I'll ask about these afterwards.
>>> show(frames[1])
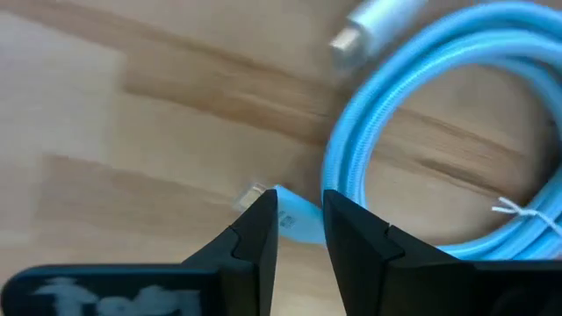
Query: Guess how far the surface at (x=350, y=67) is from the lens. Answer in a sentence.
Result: Seen from the camera, the surface at (x=350, y=67) lies at a depth of 12.1 cm.
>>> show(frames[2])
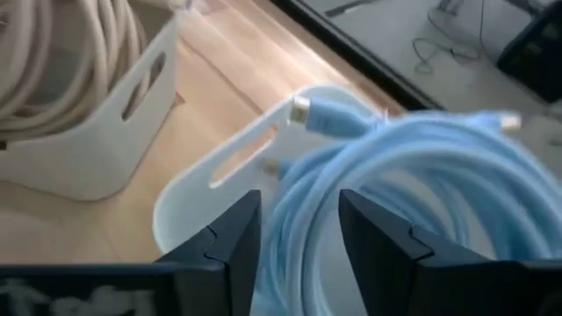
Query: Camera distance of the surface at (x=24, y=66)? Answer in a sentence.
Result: Measured from the camera, the surface at (x=24, y=66) is 15.1 cm away.
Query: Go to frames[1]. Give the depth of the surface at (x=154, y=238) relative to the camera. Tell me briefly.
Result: The surface at (x=154, y=238) sits 13.5 cm from the camera.
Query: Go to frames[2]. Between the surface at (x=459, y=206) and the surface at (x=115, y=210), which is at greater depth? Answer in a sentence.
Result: Between the surface at (x=115, y=210) and the surface at (x=459, y=206), the one that lies farther from the camera is the surface at (x=115, y=210).
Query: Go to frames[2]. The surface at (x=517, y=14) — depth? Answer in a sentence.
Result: The distance from the camera to the surface at (x=517, y=14) is 252.7 cm.
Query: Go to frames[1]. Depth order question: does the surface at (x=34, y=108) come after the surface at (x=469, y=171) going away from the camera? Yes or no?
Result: No.
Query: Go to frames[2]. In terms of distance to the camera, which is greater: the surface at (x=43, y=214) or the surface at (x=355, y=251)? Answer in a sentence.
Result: Seen from the camera, of the surface at (x=43, y=214) and the surface at (x=355, y=251) the further one is the surface at (x=43, y=214).
